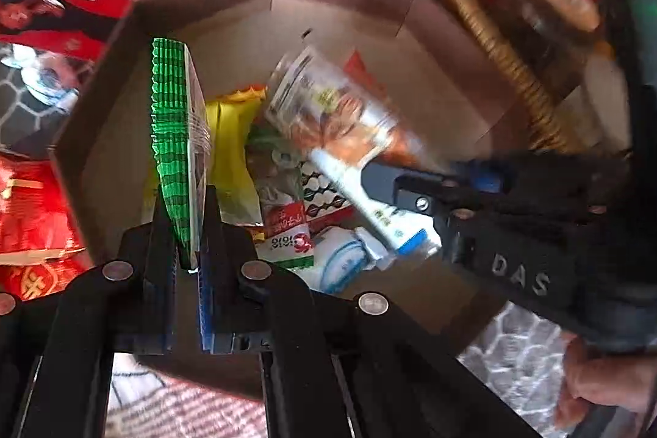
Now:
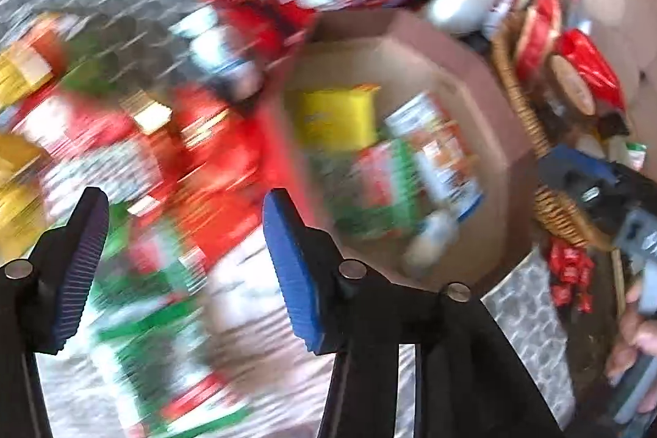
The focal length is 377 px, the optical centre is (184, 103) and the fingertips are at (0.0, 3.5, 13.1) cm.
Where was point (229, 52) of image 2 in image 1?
[57, 76]
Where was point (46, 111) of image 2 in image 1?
out of view
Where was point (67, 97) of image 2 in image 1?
out of view
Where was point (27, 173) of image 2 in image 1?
out of view
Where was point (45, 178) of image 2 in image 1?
out of view
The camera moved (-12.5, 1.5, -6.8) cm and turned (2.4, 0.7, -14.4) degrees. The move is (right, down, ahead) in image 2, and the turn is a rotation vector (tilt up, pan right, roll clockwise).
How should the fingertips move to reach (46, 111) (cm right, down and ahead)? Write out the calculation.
In image 1: out of view, so can't triangulate
Depth ≈ 25.0 cm
Right of the camera ≈ -9.6 cm
Down from the camera ≈ 0.6 cm
Offset = (right, down, depth) - fingertips = (-9.6, 0.6, 25.0) - (0.0, 3.5, 13.1) = (-9.6, -2.9, 11.9) cm
Between the fingers? no
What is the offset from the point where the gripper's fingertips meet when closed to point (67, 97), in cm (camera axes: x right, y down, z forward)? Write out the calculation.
In image 1: out of view, so can't triangulate
Depth ≈ 25.6 cm
Right of the camera ≈ -8.2 cm
Down from the camera ≈ -0.4 cm
Offset = (right, down, depth) - fingertips = (-8.2, -0.4, 25.6) - (0.0, 3.5, 13.1) = (-8.2, -3.9, 12.5) cm
Between the fingers? no
